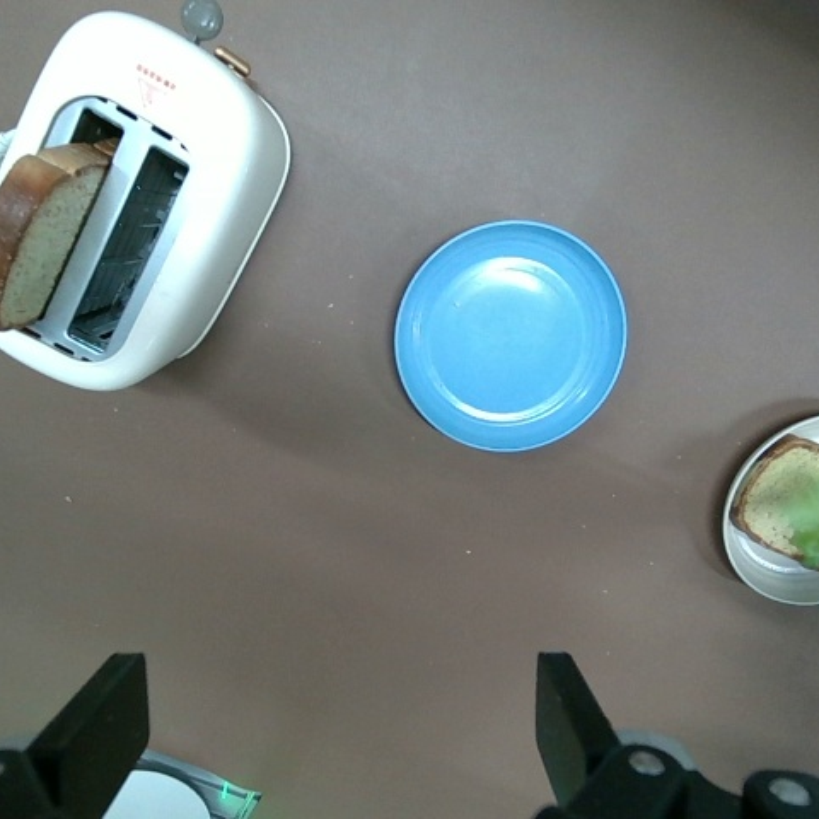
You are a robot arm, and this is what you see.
Input: Are the fingertips left or right of the slice from this viewpoint?
Output: Right.
Input: Assuming the camera doesn't move, which way should the toaster be pushed sideways so it sits in the horizontal centre of the image?
Output: Right.
Input: To decrease the distance from the toaster, which vertical direction in the image should the gripper take?
Output: Up.
